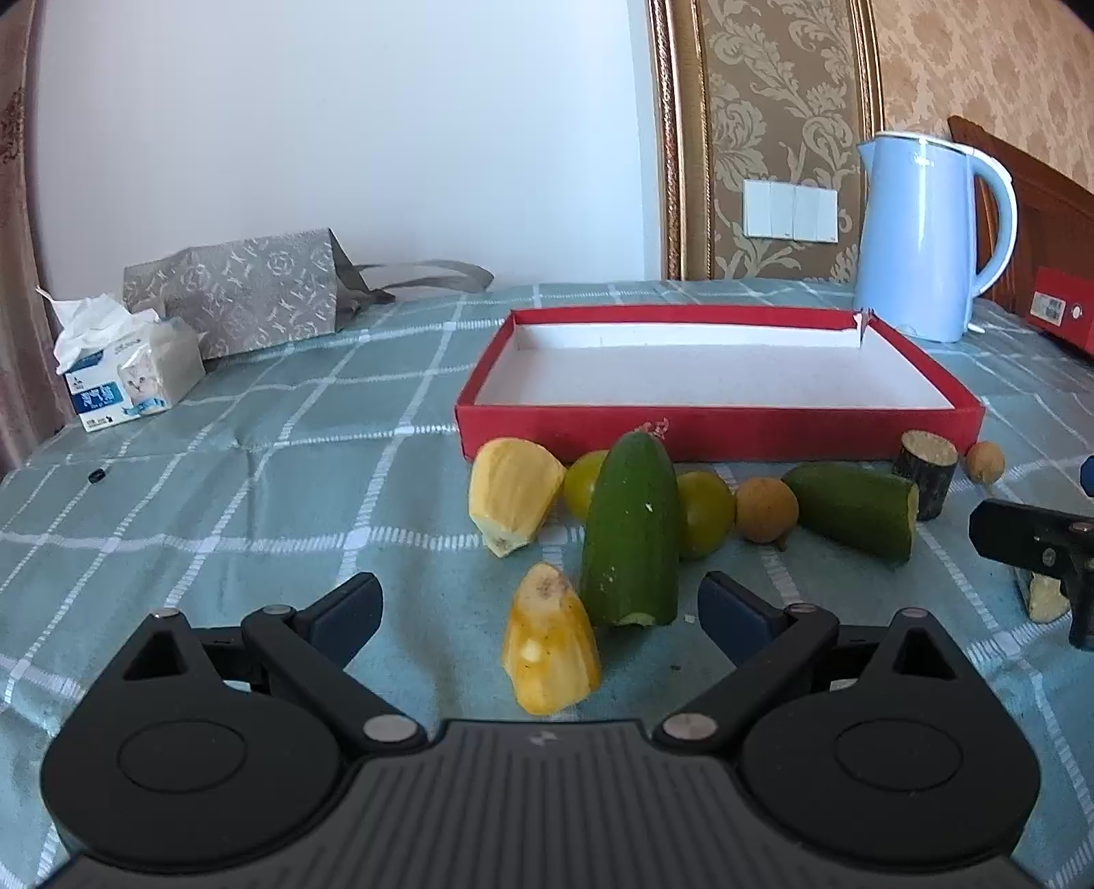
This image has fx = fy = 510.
Prompt: If this photo were printed mirror-reversed across a two-page spread, which page would the red box at pixel column 731, row 381 be on, right or left?
[1] left
[2] right
Response: [1]

Prompt: If this photo were flipped top-to-bottom, on which side of centre would the red box at pixel column 731, row 381 be: right or left?
[1] left
[2] right
Response: [2]

